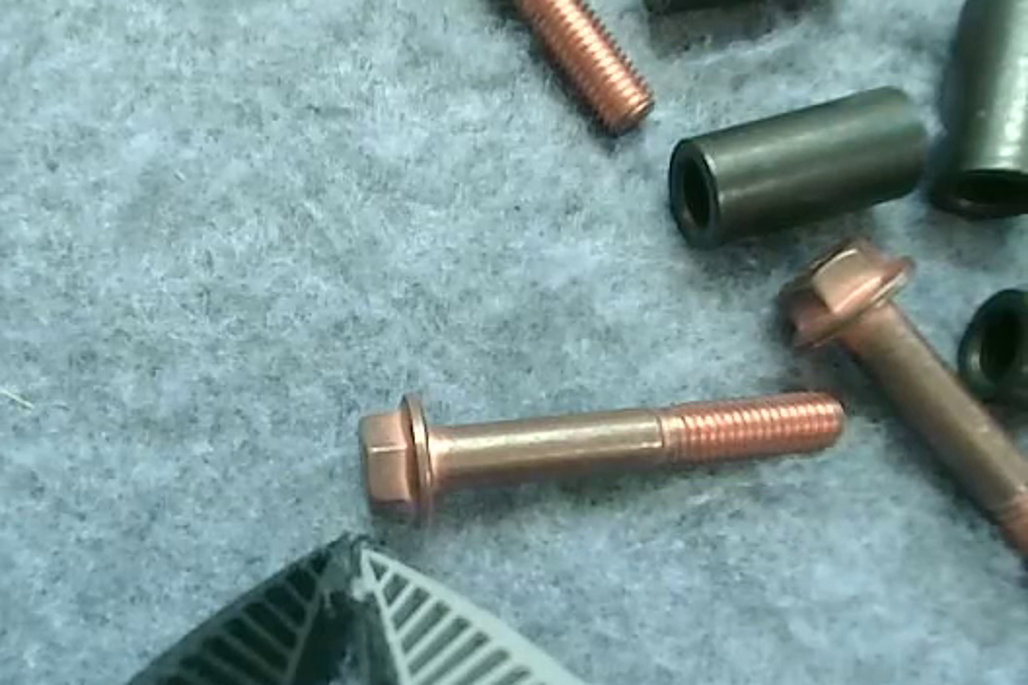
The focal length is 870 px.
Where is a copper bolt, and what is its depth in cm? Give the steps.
Pixel: (598, 436)
Endpoints: (363, 454), (809, 452)
Span in pixels = √((809 − 363)² + (454 − 452)²) = 446 px
Physical span ≈ 7.1 cm
Distance = focal length × physical span ÷ span in pixels = 870 × 7.1 ÷ 446 = 13.8 cm
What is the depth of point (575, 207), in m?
0.15
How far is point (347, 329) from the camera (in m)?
0.14
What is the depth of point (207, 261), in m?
0.14
